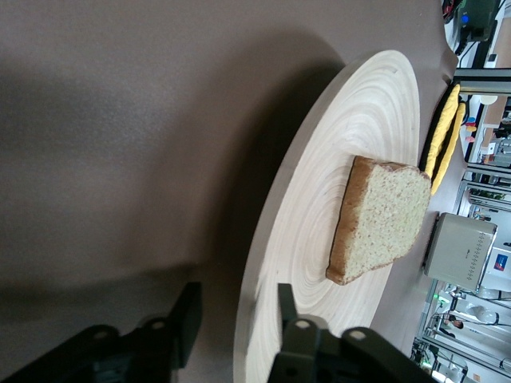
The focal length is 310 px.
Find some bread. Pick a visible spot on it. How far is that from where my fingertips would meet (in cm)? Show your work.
Where the fingertips would meet: at (238, 311), depth ≈ 16.4 cm
Bread: at (386, 201), depth ≈ 29.4 cm
Forward = object depth - fingertip depth = 29.4 - 16.4 = 13.0 cm
Right of the fingertips ≈ 13.2 cm
Down from the fingertips ≈ -5.6 cm
Total distance = √(forward² + right² + down²) = √(13.0² + 13.2² + (-5.6)²) = 19.4 cm
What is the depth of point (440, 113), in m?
0.60
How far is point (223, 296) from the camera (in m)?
0.20
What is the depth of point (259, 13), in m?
0.16
